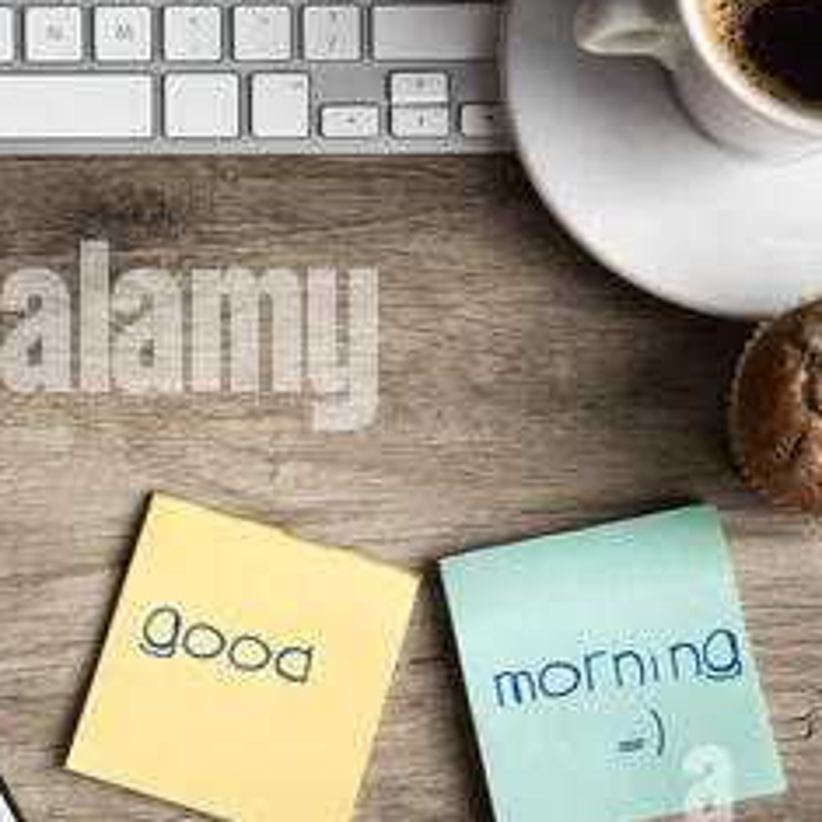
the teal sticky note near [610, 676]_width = 8 centimeters.
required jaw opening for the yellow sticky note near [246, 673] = 8 centimeters.
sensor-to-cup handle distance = 56 centimeters.
